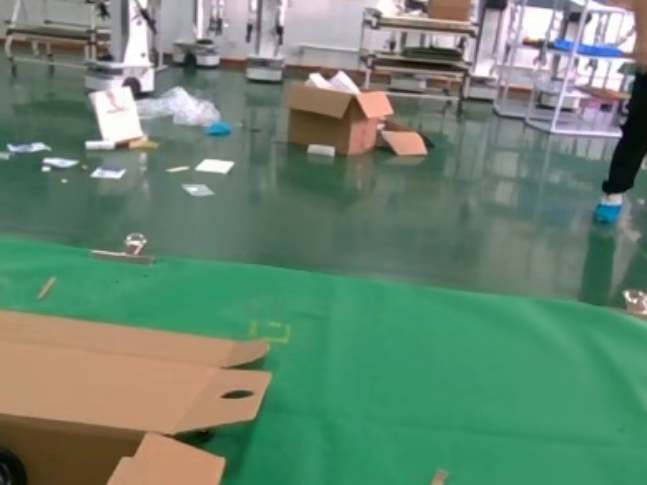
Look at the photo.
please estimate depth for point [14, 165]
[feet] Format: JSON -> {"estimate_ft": 11.6}
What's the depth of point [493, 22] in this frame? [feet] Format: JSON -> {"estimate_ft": 18.3}
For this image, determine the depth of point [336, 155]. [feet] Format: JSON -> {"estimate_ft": 14.1}
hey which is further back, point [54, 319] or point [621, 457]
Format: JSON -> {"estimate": "point [54, 319]"}
